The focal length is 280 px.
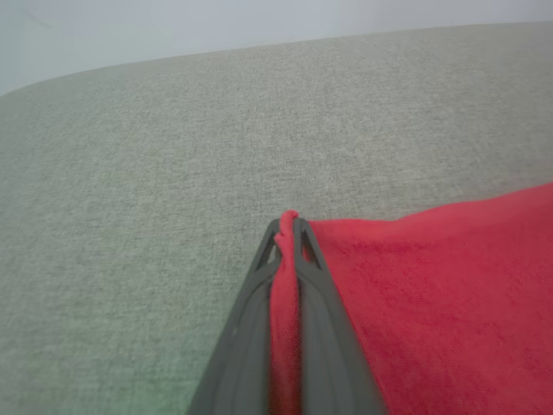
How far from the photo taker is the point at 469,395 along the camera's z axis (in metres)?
0.073

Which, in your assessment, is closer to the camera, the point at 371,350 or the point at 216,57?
the point at 371,350

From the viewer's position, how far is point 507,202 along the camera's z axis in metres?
0.109

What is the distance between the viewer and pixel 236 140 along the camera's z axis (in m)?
0.152

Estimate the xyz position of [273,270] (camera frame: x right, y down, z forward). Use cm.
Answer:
(-0.1, 1.9, 8.2)

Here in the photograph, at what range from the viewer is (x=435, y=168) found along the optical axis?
0.406ft

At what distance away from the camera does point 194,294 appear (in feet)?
0.333

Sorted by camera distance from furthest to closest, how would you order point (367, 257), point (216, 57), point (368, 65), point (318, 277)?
point (216, 57)
point (368, 65)
point (367, 257)
point (318, 277)

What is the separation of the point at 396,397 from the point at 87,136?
20.9 centimetres

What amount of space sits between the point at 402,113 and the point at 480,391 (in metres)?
0.131

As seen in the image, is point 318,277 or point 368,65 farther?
point 368,65

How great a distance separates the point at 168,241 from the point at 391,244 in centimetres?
9.0

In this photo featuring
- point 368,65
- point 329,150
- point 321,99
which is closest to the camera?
point 329,150

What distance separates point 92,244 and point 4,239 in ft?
0.171

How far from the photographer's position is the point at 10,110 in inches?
8.80

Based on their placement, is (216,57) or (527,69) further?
(216,57)

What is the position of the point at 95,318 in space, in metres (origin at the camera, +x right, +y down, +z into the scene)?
(-0.067, 0.041, 0.101)

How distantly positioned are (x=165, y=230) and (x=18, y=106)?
0.215 meters

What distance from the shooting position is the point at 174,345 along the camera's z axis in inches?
3.61

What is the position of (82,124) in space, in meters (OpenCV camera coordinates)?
(-0.130, -0.055, 0.188)

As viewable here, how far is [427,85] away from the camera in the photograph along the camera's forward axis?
0.544 feet

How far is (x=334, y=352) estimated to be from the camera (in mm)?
59

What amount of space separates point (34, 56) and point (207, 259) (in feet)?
1.675
